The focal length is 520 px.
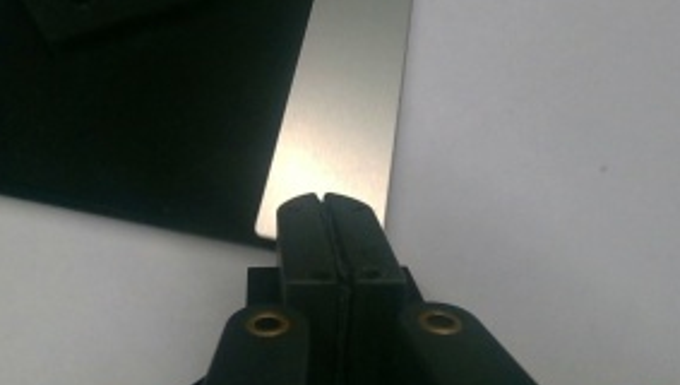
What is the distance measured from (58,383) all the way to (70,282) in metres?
0.02

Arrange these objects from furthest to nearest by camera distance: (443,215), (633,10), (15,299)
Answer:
(633,10)
(443,215)
(15,299)

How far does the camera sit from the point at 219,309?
11.2cm

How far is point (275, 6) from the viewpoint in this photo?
153 mm

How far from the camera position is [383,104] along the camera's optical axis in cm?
14.7

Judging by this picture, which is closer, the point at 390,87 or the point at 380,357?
the point at 380,357

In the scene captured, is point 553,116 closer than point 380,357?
No

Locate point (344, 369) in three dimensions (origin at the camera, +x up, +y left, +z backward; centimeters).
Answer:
(-2.6, -0.1, -7.6)

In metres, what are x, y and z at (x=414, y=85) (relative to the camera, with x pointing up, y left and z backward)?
(0.031, -0.021, -0.155)

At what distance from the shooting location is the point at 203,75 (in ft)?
0.43

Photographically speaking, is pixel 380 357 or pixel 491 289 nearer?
pixel 380 357

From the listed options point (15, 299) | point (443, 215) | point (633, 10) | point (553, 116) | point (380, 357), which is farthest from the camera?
point (633, 10)

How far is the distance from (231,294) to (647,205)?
0.354ft

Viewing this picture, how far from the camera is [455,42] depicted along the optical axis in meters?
0.17

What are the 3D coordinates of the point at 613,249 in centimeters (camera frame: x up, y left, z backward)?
(-1.4, -6.6, -13.5)

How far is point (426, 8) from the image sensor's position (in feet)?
0.57

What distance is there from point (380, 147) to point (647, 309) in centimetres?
7.2

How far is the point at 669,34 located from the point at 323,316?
16.4cm

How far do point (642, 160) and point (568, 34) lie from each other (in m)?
0.05

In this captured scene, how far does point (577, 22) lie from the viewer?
178mm

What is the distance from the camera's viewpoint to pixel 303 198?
0.323 feet

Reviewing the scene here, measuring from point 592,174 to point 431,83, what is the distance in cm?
4.9

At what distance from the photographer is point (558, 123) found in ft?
0.51
